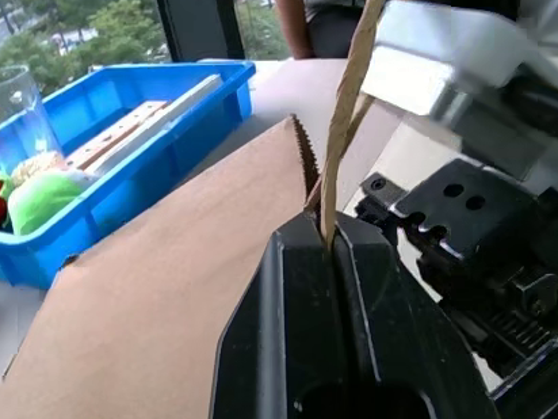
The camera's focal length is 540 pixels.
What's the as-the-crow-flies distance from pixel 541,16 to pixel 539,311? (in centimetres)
87.4 centimeters.
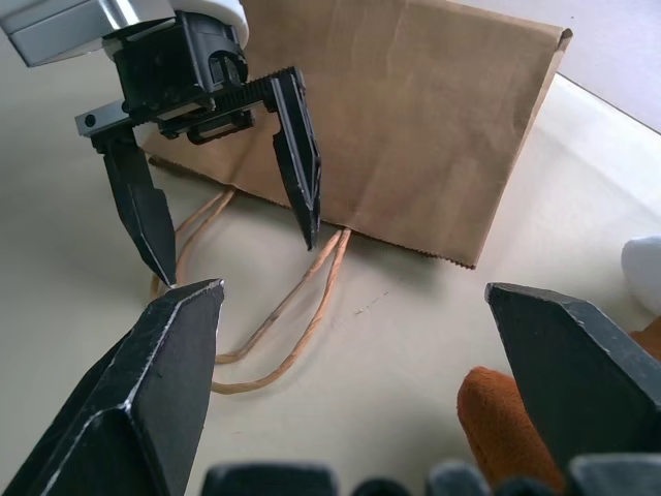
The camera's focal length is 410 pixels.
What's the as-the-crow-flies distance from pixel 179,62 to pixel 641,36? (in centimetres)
35.5 centimeters.
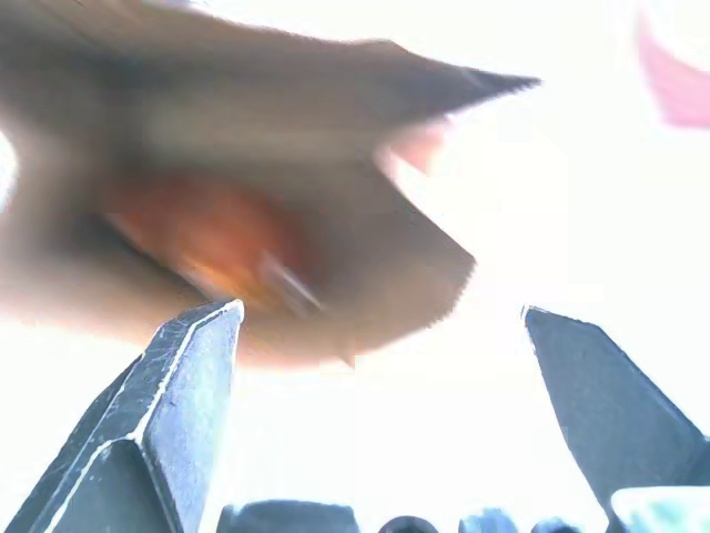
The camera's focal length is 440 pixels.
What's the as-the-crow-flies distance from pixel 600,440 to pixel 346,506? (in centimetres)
4.9 centimeters.
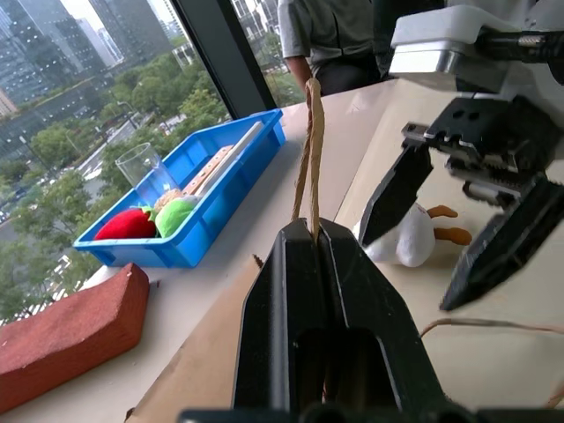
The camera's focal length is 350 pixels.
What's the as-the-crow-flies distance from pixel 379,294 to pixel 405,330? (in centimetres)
0.8 centimeters.
